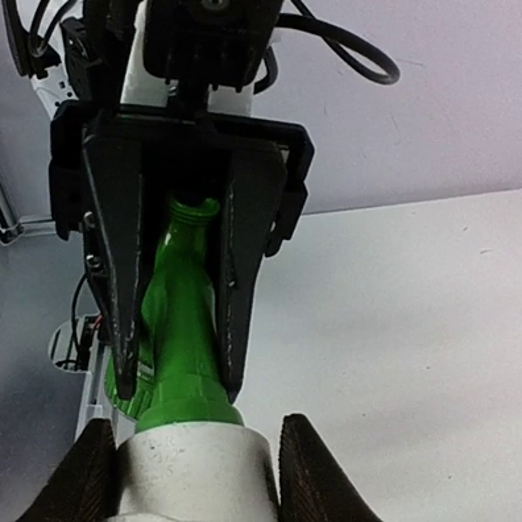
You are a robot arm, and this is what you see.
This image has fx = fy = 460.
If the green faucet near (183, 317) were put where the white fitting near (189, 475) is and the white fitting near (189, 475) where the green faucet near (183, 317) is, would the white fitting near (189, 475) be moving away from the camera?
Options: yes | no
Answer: yes
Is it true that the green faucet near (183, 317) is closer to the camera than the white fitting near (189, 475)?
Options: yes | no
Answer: no
